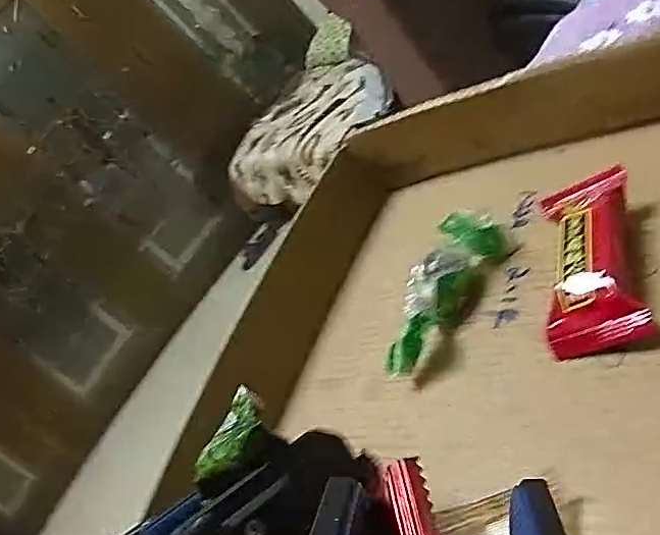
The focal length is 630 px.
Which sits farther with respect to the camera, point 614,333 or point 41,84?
point 41,84

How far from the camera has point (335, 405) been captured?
9.55 inches

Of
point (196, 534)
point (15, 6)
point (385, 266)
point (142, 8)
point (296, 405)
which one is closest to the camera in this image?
point (196, 534)

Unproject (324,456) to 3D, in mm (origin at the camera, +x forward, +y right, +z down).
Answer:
(154, -2, 47)

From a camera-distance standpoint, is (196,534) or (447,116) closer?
(196,534)

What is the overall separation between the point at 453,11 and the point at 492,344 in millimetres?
1194

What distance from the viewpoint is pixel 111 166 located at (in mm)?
2893

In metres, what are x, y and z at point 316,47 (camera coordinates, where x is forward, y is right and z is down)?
(2.672, -0.082, -0.977)

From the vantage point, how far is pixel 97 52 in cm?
280.4

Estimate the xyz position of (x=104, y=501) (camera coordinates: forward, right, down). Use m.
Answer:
(2.412, -0.987, 0.954)

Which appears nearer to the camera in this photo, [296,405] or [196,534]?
[196,534]

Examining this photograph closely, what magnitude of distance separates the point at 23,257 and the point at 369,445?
2.904 meters

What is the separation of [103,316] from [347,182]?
2.829 meters

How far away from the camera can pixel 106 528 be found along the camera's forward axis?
223.9 centimetres

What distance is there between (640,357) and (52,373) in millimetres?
3048

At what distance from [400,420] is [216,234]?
300.3cm

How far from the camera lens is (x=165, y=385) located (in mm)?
2687

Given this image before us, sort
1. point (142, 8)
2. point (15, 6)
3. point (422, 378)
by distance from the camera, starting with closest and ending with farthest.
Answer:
point (422, 378), point (15, 6), point (142, 8)

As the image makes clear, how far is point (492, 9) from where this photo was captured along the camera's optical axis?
126.8 centimetres

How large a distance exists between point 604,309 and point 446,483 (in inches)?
2.77

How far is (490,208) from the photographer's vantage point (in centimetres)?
26.0

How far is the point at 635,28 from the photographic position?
28.8 centimetres

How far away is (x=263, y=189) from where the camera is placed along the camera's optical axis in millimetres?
2569
